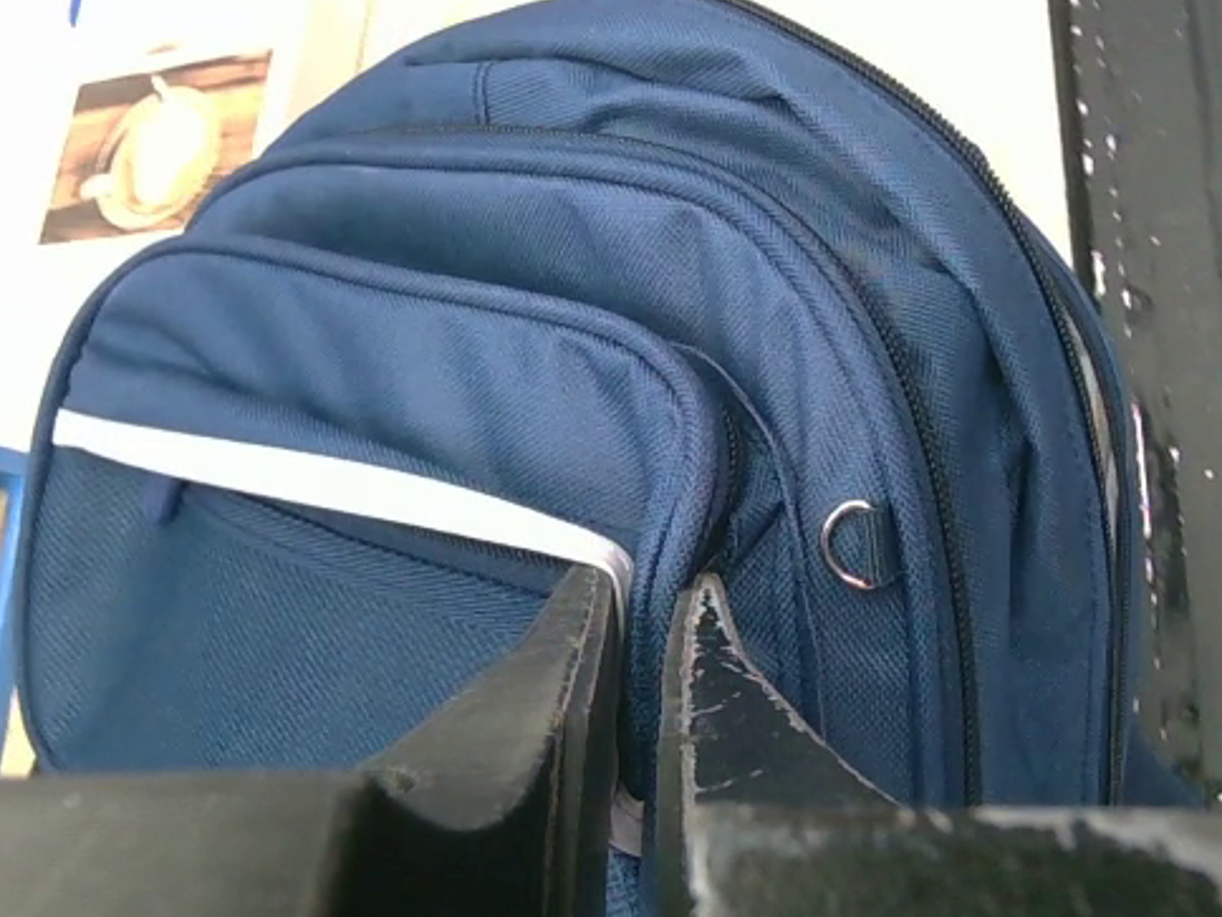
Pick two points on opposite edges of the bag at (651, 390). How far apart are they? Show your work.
Actual size ≈ 24.5 cm
Opposite edges: (57, 370), (1127, 407)
Size in pixels = sqrt((1127 - 57)^2 + (407 - 370)^2) = 1071 px
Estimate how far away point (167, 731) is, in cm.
21.3
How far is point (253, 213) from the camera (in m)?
0.23
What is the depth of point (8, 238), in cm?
56.8
